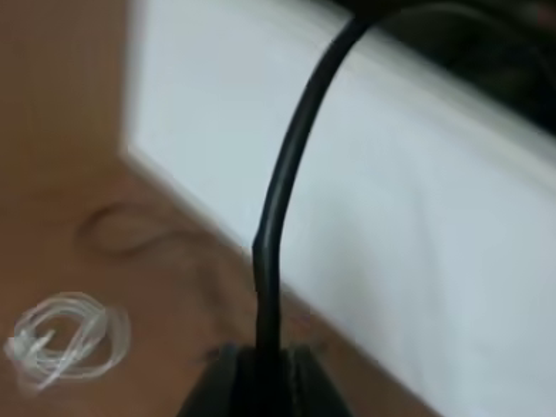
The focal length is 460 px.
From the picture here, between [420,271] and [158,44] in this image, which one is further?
[158,44]

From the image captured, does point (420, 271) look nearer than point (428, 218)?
No

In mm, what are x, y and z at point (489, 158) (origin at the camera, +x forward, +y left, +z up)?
(454, -206, 49)

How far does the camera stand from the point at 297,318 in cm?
68.6

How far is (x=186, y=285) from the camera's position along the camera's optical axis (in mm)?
672

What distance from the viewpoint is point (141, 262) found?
67.6cm

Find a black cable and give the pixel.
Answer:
(286, 164)

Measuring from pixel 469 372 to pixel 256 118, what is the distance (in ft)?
1.36

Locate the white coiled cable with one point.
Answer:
[68, 342]

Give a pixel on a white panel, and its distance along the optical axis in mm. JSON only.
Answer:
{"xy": [421, 235], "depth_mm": 532}

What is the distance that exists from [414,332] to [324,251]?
0.508 ft

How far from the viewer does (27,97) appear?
0.60 m

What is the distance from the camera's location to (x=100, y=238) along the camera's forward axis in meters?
0.69

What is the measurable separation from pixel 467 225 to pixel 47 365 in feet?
1.65

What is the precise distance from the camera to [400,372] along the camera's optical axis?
2.116 feet

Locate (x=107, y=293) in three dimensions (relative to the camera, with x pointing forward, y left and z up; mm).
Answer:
(625, 233, -116)

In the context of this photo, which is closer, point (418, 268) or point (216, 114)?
point (418, 268)

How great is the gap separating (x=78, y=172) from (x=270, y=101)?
0.38 metres

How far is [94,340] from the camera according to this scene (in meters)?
0.57

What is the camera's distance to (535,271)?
46.9cm
